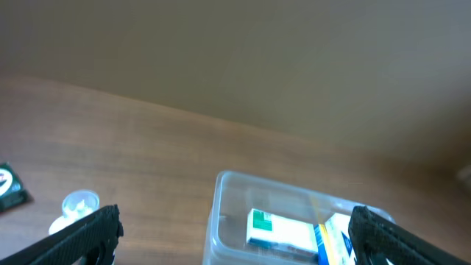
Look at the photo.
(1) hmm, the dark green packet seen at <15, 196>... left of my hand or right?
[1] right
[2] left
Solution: 2
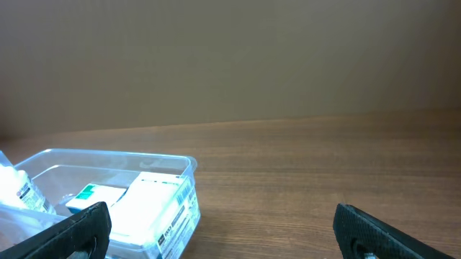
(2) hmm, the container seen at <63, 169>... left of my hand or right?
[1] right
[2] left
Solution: 2
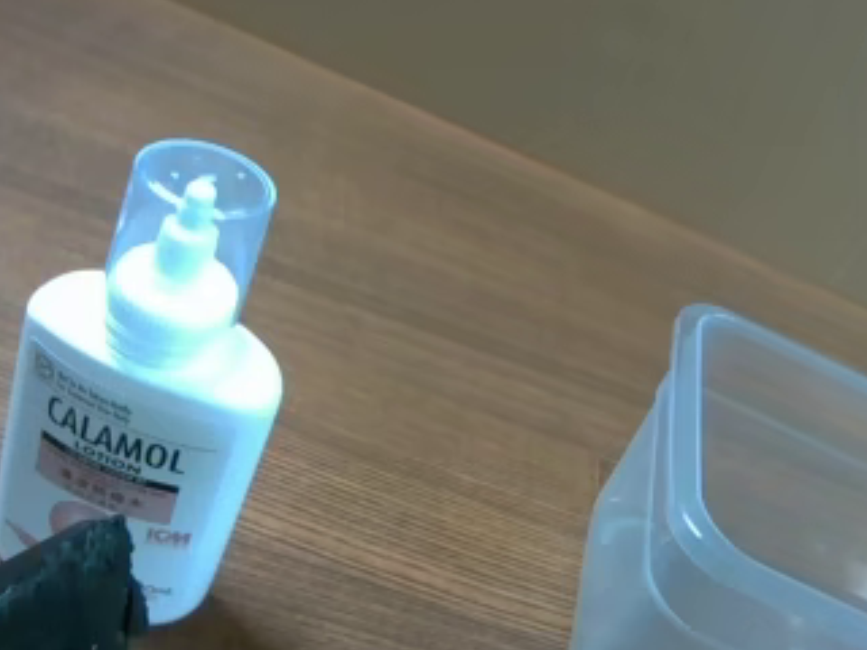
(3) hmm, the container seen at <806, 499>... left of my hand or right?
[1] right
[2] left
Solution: 1
